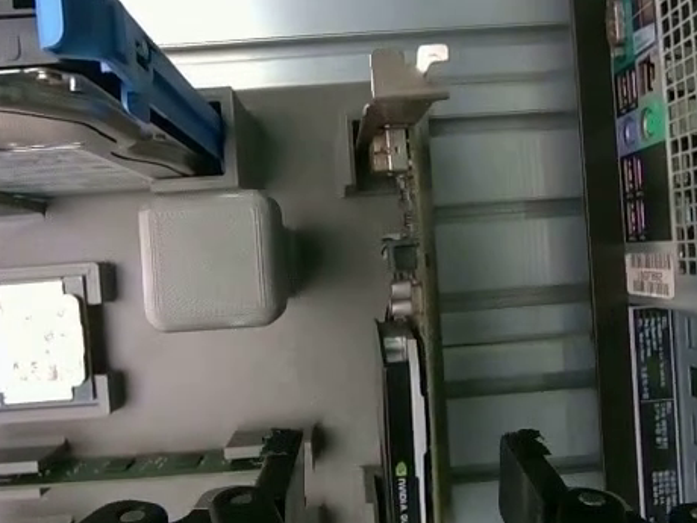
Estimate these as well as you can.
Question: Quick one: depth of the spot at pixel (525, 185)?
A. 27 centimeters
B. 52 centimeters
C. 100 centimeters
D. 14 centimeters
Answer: A.

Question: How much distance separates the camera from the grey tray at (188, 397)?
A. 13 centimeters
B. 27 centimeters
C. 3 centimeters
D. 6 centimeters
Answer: B.

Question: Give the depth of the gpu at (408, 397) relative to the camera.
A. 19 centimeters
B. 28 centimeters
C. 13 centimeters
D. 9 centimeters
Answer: A.

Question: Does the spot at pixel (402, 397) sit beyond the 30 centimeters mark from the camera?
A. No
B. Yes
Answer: A.

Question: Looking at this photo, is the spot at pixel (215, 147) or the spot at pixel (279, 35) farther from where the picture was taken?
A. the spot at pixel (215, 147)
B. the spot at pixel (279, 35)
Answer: B.

